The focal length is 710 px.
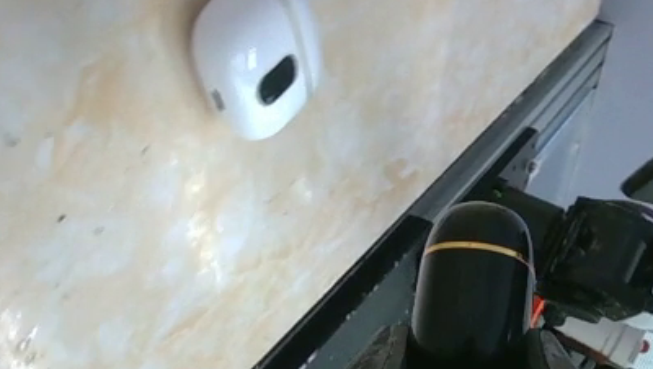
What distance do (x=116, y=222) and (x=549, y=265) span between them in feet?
1.156

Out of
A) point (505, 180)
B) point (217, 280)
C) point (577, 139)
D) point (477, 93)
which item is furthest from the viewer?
point (577, 139)

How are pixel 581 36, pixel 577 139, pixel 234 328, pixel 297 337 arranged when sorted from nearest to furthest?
1. pixel 234 328
2. pixel 297 337
3. pixel 581 36
4. pixel 577 139

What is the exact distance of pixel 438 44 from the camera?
0.397 m

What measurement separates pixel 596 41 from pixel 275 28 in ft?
1.913

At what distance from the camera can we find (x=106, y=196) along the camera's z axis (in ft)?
0.772

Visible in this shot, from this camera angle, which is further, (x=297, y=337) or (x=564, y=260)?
(x=564, y=260)

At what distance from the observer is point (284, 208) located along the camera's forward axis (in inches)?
12.81

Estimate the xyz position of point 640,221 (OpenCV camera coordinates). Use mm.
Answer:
(226, 25, 479)

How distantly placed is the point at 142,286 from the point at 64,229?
0.047 m

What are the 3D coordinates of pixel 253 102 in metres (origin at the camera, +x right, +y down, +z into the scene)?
(-0.022, -0.026, 0.240)

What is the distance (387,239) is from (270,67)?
0.245 metres

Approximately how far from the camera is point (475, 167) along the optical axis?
53.2 cm

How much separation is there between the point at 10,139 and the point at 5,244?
0.031 metres

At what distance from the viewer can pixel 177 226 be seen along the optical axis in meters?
0.268

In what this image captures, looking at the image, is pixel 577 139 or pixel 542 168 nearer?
pixel 542 168

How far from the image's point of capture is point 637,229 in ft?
1.565

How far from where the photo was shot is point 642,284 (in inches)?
18.53

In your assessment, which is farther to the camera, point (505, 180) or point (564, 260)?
point (505, 180)

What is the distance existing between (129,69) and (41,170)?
0.125 ft

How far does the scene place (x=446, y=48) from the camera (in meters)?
0.407

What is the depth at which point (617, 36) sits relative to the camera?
74.9 centimetres

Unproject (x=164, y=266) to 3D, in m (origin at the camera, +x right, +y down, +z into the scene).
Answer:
(-0.058, 0.031, 0.271)
